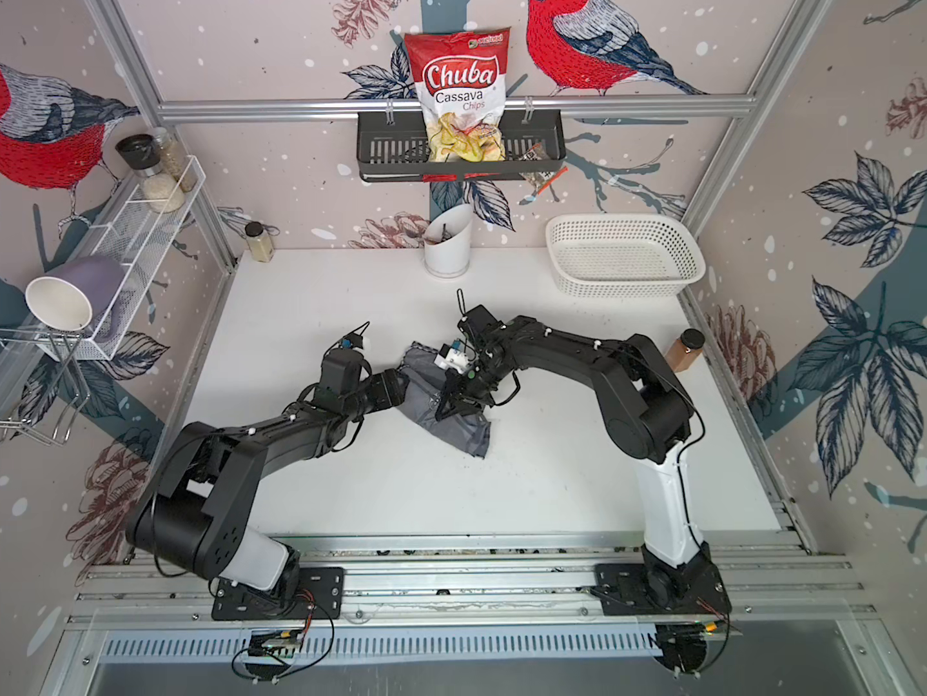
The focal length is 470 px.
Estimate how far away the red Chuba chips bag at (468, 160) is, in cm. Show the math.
Actual size ≈ 14.1 cm
Edges: (431, 160), (505, 160)
Size in pixels = 505 - 431 = 74 px
Depth = focal length * actual size / size in pixels = 470 * 14.1 / 74 = 89.6 cm
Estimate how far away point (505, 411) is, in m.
0.95
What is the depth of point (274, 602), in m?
0.68
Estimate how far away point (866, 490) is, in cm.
74.0
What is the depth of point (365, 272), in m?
1.25
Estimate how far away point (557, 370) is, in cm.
66.8
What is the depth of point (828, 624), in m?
0.73
